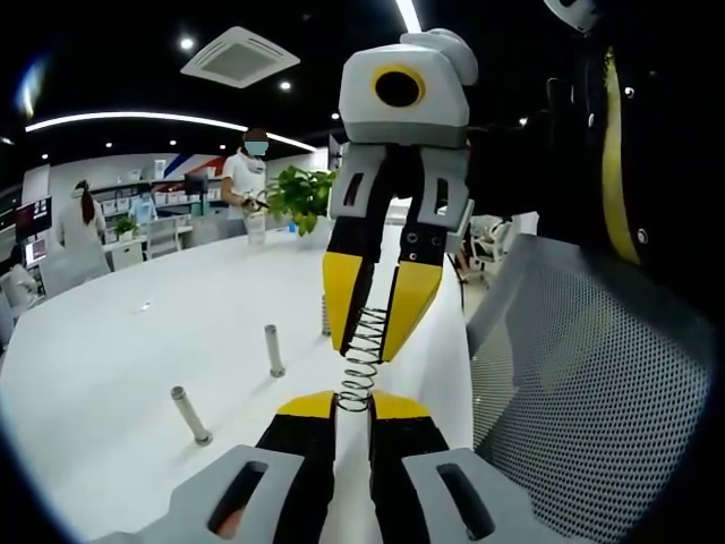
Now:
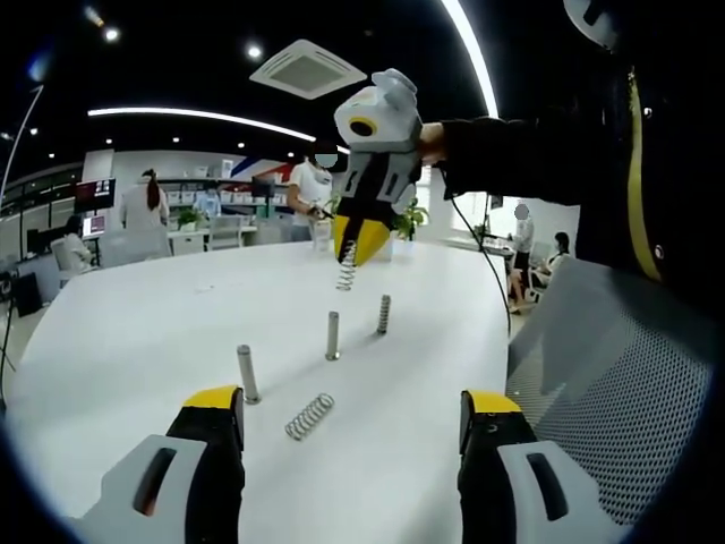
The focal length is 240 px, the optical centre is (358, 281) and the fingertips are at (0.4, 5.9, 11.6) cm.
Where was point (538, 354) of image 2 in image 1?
[503, 336]
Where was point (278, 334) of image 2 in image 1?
[219, 353]
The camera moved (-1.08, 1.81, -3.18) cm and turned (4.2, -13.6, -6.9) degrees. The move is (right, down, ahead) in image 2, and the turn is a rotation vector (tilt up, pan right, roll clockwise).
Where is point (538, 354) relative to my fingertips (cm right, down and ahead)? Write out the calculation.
Match in image 1: (503, 336)
Lens distortion: too large to triangulate
Depth ≈ 23.5 cm
Right of the camera ≈ 23.3 cm
Down from the camera ≈ 9.4 cm
From the fingertips = (right, down, depth) - fingertips = (23.3, 9.4, 23.5) - (0.4, 5.9, 11.6) = (22.9, 3.5, 11.9) cm
Would closing now pinch that exact spot? no
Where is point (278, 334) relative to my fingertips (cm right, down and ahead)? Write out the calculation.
Match in image 1: (219, 353)
Lens distortion: too large to triangulate
Depth ≈ 32.3 cm
Right of the camera ≈ -11.4 cm
Down from the camera ≈ 7.6 cm
From the fingertips = (right, down, depth) - fingertips = (-11.4, 7.6, 32.3) - (0.4, 5.9, 11.6) = (-11.8, 1.7, 20.7) cm
Would closing now pinch that exact spot? no
